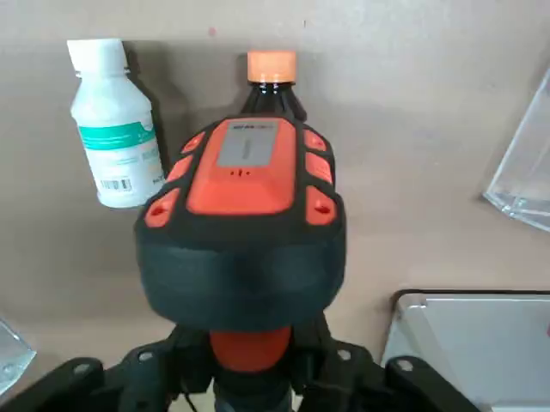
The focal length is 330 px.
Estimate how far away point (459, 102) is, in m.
0.227
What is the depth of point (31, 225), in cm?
27.0
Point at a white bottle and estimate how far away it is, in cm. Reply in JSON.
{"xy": [109, 111], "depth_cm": 18.8}
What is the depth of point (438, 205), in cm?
26.6
